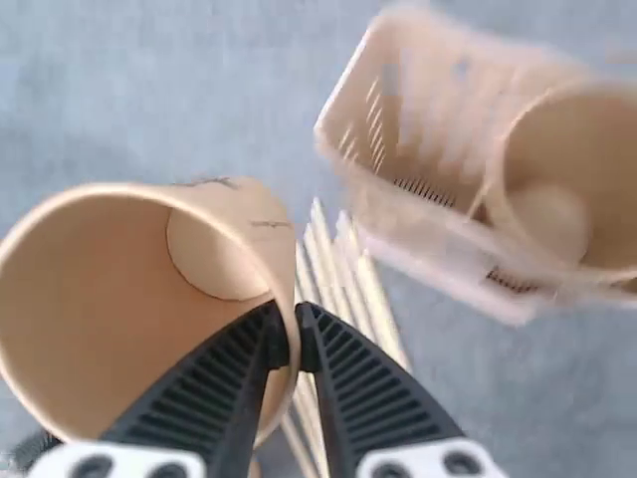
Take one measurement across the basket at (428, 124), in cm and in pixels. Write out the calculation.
True span ≈ 21.0 cm
Edge pixels: (416, 278), (520, 44)
Apparent span = √((520 - 416)² + (278 - 44)²) = 256 px
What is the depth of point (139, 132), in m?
0.393
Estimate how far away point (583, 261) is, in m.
0.212
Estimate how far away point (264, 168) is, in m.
0.370
